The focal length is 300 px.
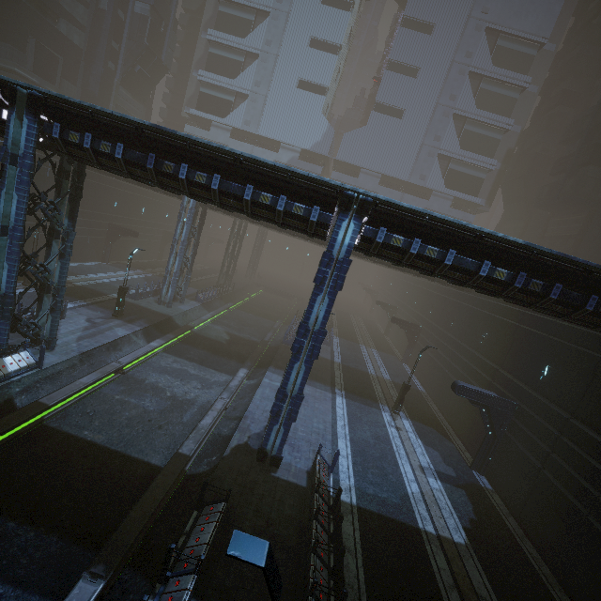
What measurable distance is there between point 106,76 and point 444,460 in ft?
200

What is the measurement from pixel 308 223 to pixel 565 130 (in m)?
48.5

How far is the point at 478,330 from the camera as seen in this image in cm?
2395

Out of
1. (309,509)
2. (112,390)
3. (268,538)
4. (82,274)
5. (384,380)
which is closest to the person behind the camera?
(268,538)

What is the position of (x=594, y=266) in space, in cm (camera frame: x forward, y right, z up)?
(1021, 1000, 116)

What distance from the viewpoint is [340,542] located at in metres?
10.9

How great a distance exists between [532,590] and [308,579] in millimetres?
9584

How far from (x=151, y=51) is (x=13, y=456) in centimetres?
5625

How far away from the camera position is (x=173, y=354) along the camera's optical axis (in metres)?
22.7

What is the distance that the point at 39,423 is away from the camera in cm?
1298

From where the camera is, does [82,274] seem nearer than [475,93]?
Yes

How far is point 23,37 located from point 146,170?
4288cm

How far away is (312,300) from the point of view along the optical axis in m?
12.0

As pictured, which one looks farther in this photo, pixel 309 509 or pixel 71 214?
pixel 71 214

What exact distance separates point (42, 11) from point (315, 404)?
181ft

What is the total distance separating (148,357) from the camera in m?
20.8

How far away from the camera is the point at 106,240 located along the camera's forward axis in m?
36.3

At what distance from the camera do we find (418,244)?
1118 cm

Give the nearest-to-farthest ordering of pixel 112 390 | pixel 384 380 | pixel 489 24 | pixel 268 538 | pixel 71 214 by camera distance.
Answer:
pixel 268 538, pixel 71 214, pixel 112 390, pixel 384 380, pixel 489 24

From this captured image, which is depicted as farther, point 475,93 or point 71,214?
point 475,93

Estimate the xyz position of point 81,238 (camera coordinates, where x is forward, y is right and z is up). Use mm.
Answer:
(32875, -23988, 6729)

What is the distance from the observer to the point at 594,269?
11.2 metres

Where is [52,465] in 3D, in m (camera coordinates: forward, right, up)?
(11.45, -9.47, -6.28)
